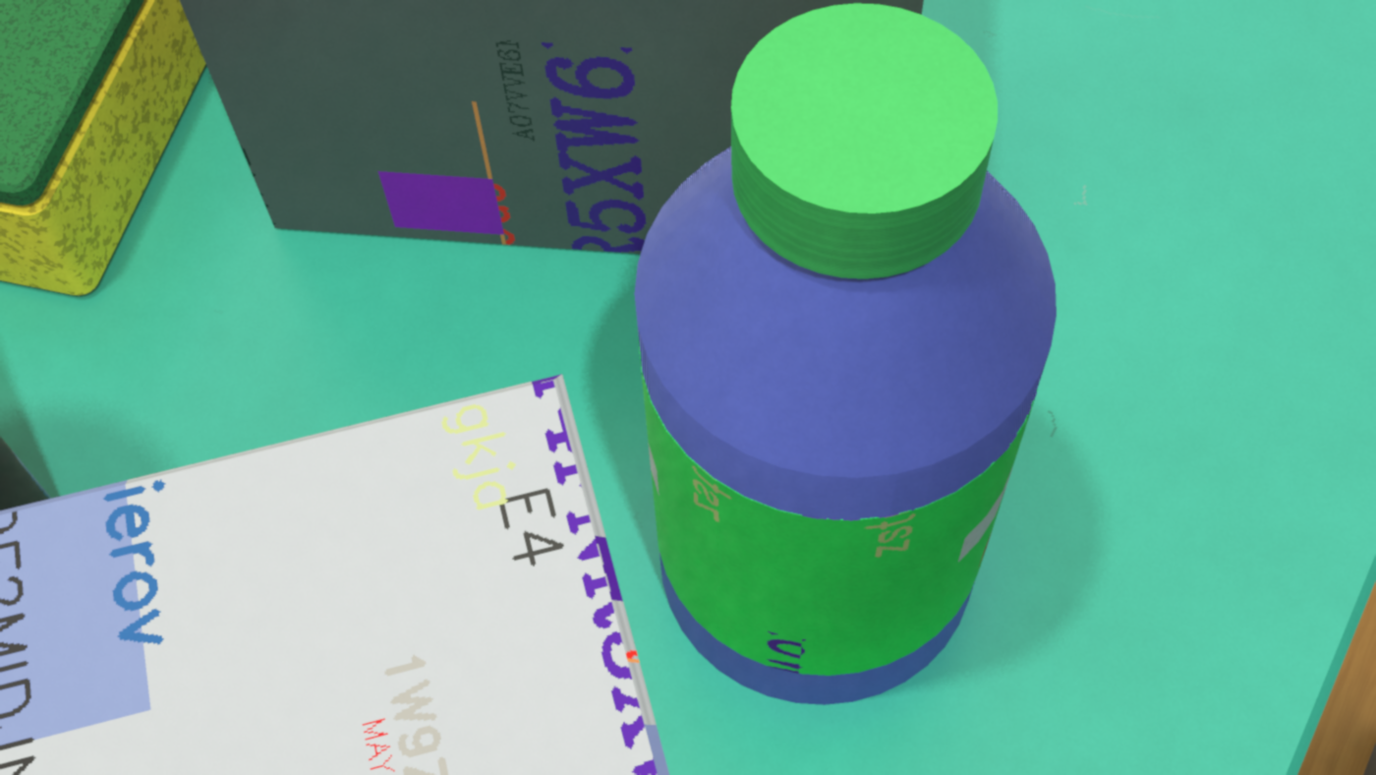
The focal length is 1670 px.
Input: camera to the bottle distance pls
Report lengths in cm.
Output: 20.0
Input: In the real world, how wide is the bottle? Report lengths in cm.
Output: 5.4
